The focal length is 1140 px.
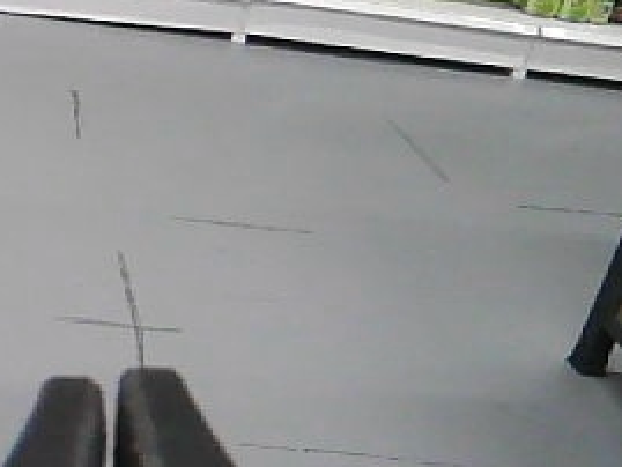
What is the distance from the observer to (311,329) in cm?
206.2

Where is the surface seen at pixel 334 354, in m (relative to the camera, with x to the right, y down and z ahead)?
(0.037, 0.207, 2.008)

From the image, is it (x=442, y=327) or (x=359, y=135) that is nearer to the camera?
(x=442, y=327)

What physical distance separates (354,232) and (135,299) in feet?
2.053

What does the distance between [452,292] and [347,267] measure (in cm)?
20.8

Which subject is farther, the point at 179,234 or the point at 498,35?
the point at 498,35

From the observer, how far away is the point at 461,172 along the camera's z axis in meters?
2.938

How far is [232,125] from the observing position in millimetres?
2634

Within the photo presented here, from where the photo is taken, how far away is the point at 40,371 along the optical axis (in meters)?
1.728

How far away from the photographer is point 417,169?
9.466 feet

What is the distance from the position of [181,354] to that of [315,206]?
73.3 cm

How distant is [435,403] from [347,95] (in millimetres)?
1148

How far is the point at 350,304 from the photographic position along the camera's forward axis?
2189mm

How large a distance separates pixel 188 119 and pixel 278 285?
0.627m

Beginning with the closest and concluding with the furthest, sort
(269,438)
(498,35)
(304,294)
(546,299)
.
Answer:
1. (269,438)
2. (304,294)
3. (546,299)
4. (498,35)

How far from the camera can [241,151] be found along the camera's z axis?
2.701 meters

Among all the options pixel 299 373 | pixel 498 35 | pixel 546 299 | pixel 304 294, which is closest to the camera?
pixel 299 373

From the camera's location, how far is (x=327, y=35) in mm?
3394

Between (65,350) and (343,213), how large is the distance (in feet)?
2.963

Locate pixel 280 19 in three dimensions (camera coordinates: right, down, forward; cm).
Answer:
(-8.3, -61.8, 331.3)

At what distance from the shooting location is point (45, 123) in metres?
2.454

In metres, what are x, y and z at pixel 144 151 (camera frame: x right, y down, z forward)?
(-0.352, -0.174, 2.427)

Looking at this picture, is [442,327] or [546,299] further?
[546,299]
